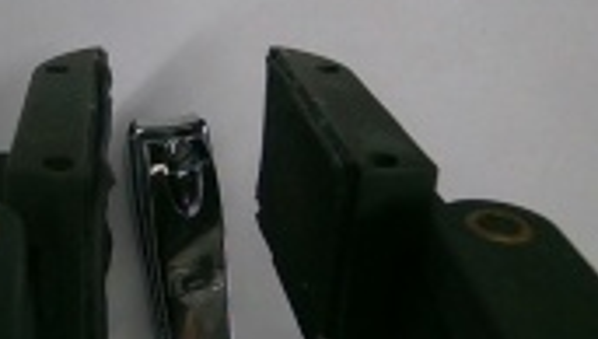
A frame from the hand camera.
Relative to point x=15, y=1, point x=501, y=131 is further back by 1.3 in.
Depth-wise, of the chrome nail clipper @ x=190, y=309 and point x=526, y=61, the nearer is the chrome nail clipper @ x=190, y=309.
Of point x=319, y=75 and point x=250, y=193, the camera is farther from point x=250, y=193.
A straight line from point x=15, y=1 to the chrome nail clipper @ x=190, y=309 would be 2.2 in long.
